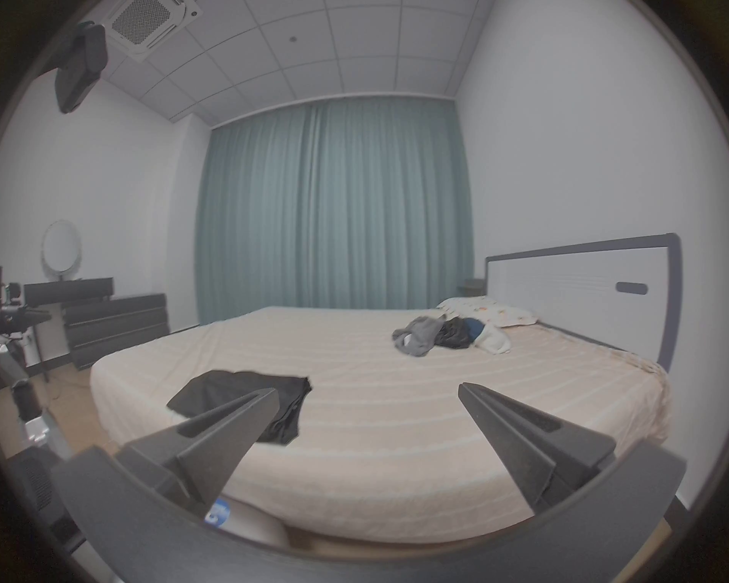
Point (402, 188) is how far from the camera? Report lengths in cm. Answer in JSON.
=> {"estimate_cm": 182.4}
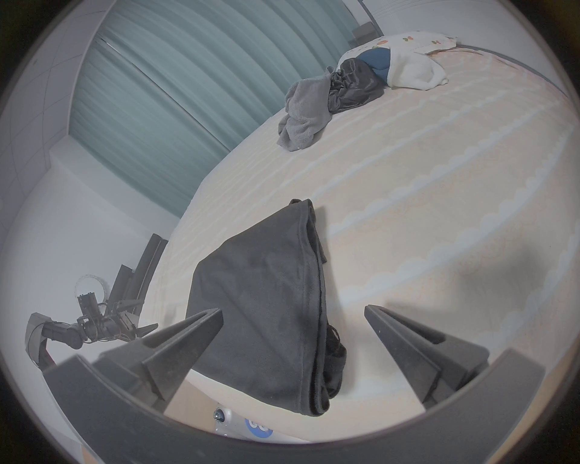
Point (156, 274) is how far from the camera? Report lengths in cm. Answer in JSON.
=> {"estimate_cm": 75.5}
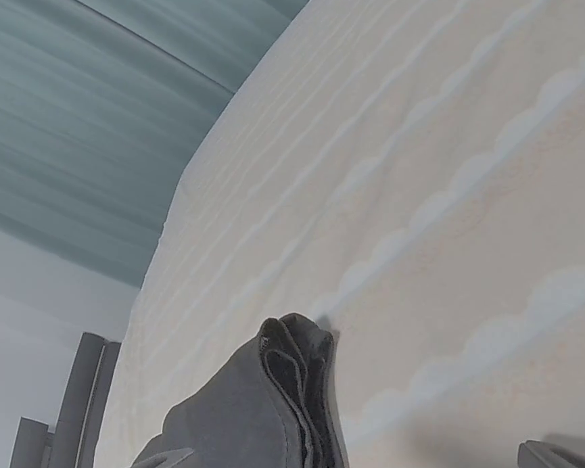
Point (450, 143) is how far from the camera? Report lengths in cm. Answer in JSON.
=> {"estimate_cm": 17.1}
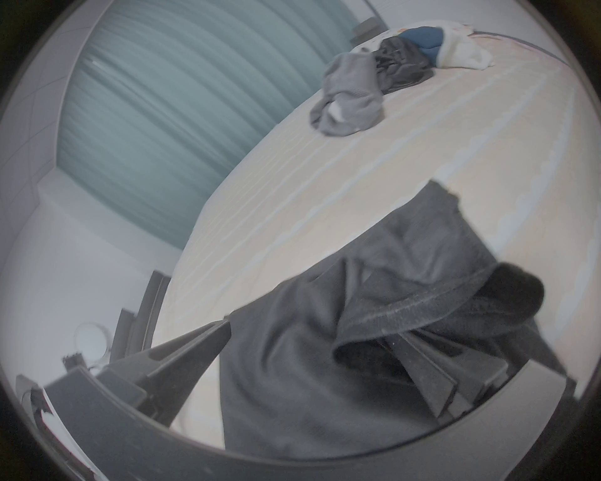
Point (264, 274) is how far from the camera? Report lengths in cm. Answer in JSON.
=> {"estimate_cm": 21.7}
